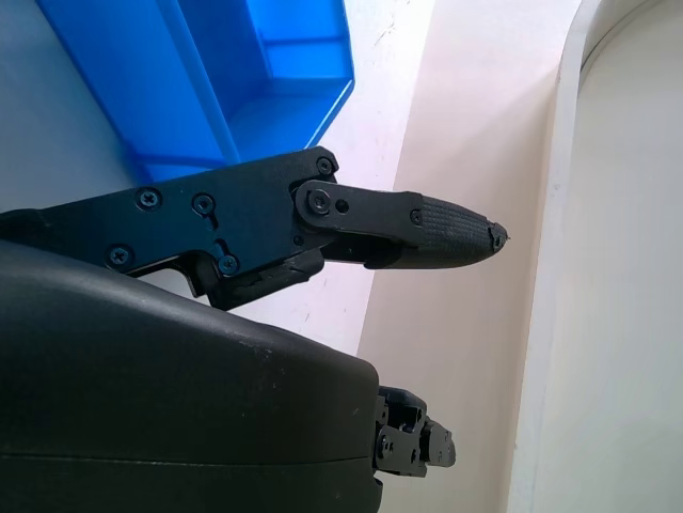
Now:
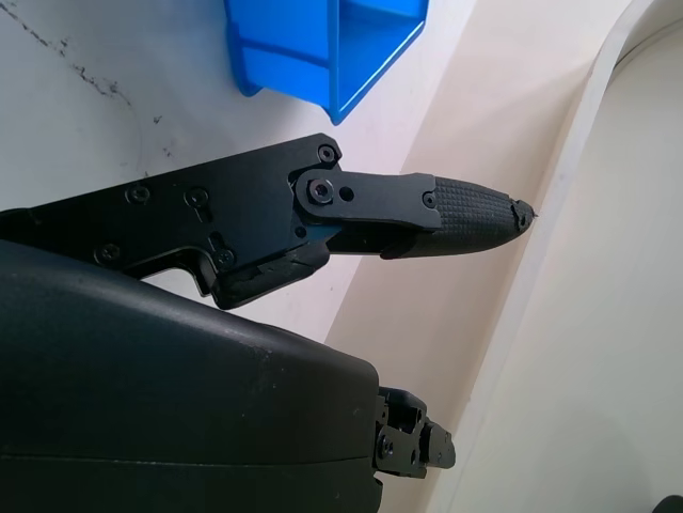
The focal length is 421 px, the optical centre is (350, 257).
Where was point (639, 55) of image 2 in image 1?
[605, 48]
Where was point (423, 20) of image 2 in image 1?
[351, 79]
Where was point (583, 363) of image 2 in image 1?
[634, 382]
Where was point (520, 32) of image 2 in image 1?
[478, 55]
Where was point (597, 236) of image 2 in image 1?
[611, 240]
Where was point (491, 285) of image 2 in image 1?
[510, 317]
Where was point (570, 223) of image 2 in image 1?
[579, 233]
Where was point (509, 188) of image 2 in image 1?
[505, 211]
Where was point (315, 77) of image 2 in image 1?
hidden
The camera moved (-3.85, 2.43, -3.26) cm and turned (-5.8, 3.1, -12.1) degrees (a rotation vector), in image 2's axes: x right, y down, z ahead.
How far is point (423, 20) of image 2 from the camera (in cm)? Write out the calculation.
In image 1: (351, 79)
Lens distortion: small
Without the rotation = (351, 79) rotated by (5.8, -3.1, 12.1) degrees = (372, 29)
Shift in x = 372 - 423 = -51 px
Pixels from centre = 372 - 350 = 22 px
Depth = (focal length · move right - pixels from centre · move ahead) / shift = (421 · (-3.85) - 22 · (-3.26)) / (-51) = (-1620.85 - (-71.72)) / (-51) = -1549.13 / (-51) = 30.4 cm
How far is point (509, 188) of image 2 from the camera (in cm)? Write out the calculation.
In image 1: (505, 211)
Lens distortion: small
Without the rotation = (505, 211) rotated by (5.8, -3.1, 12.1) degrees = (492, 200)
Shift in x = 492 - 509 = -17 px
Pixels from centre = 492 - 350 = 142 px
Depth = (focal length · move right - pixels from centre · move ahead) / shift = (421 · (-3.85) - 142 · (-3.26)) / (-17) = (-1620.85 - (-462.92)) / (-17) = -1157.93 / (-17) = 68.1 cm
